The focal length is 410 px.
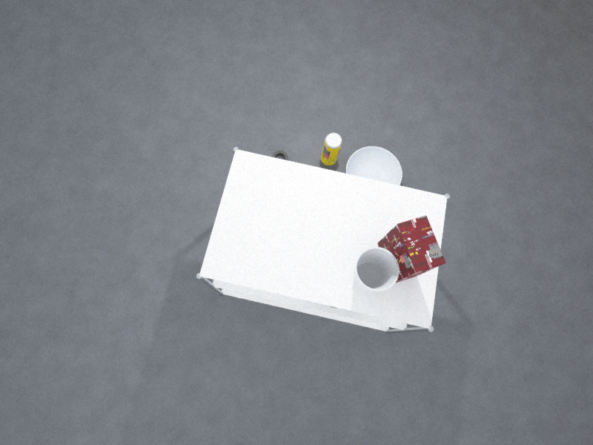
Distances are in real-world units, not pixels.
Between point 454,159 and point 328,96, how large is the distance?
483 mm

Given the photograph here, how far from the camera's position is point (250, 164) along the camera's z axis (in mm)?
959

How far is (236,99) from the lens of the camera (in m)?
1.41

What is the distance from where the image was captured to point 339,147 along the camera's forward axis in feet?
4.06

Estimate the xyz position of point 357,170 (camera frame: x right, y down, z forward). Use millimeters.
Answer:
(201, -169, 1346)

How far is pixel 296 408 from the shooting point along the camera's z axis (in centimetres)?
114.6

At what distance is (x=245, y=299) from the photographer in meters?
1.22

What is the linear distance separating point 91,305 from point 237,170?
636 mm

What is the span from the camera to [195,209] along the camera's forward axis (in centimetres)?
129.2

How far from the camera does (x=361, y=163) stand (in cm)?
134.7

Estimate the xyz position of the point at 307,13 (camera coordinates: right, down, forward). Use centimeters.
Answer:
(4.0, -77.3, 151.8)

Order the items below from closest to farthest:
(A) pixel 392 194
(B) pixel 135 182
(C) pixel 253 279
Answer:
(C) pixel 253 279, (A) pixel 392 194, (B) pixel 135 182

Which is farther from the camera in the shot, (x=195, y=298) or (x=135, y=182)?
(x=135, y=182)

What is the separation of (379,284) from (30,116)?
49.41 inches

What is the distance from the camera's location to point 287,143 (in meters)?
1.37

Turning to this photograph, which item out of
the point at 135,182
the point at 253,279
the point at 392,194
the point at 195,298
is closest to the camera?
the point at 253,279

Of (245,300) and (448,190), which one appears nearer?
(245,300)

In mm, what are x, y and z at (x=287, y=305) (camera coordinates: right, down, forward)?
(-25, 248, 1217)

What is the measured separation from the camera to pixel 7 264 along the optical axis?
122.0cm

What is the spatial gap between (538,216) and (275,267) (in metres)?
0.95

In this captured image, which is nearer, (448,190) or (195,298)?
(195,298)

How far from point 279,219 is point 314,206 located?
0.09 meters

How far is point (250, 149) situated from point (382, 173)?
1.452ft
